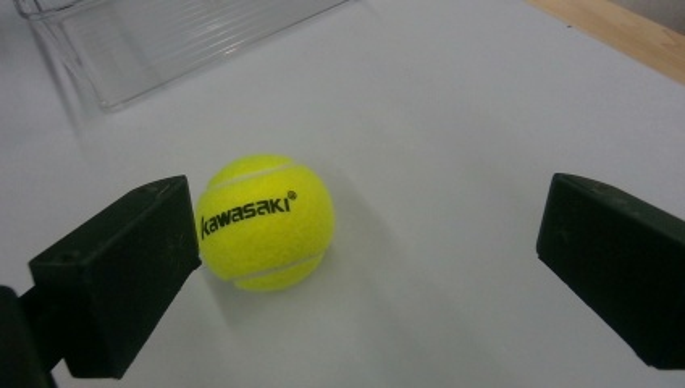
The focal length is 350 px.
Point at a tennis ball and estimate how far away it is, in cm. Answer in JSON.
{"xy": [265, 214], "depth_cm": 14.5}
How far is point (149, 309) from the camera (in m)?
0.069
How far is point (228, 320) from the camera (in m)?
0.184
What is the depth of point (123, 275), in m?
0.063
